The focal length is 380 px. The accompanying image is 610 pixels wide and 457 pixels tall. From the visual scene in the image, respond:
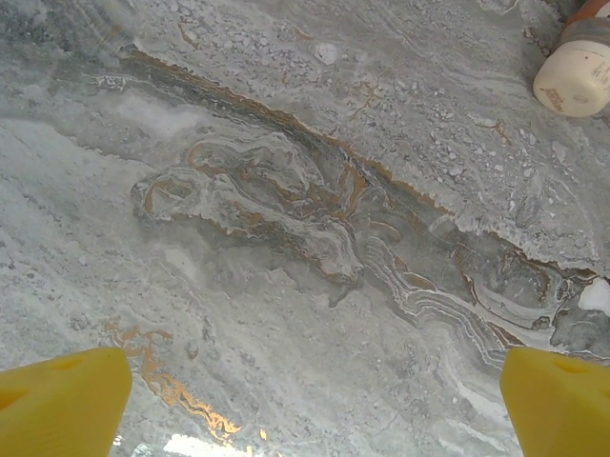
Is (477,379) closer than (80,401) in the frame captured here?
No

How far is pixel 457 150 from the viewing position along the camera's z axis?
0.588 feet

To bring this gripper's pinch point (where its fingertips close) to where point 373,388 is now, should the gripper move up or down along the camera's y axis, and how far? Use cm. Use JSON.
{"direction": "down", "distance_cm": 3.7}

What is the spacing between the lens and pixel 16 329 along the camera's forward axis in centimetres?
15.0

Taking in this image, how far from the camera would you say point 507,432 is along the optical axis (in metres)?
0.174

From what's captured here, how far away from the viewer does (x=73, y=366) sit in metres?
0.078

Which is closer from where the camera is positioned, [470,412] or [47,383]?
[47,383]

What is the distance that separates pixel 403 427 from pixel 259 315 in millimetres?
83

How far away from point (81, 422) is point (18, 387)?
14 millimetres

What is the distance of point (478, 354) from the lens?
6.86 inches

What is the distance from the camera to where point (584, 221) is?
0.185m

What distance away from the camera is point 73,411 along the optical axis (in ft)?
0.242

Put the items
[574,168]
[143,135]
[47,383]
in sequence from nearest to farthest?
1. [47,383]
2. [143,135]
3. [574,168]

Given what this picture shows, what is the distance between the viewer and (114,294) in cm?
15.6

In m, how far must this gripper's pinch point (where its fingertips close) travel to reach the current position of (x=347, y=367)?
0.079

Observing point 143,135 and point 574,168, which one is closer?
point 143,135

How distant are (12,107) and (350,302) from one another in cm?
16.6

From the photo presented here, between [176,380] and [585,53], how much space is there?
22.2 centimetres

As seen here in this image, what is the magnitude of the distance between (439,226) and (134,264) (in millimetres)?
137

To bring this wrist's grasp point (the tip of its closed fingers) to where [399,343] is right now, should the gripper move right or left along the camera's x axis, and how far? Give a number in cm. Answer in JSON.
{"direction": "right", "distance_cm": 4.0}

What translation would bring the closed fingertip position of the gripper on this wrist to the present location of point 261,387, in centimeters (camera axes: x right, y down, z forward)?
(-2.2, 3.3, 6.8)

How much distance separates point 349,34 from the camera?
17.6 centimetres

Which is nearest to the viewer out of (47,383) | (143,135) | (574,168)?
(47,383)

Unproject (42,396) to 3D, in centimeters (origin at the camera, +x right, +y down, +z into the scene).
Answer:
(-4.8, 3.0, 6.7)

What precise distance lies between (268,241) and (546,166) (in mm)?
142

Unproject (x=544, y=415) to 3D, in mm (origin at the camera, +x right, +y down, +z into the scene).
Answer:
(49, 39, 77)

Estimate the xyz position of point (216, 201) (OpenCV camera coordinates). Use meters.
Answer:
(-0.041, -0.012, 0.164)
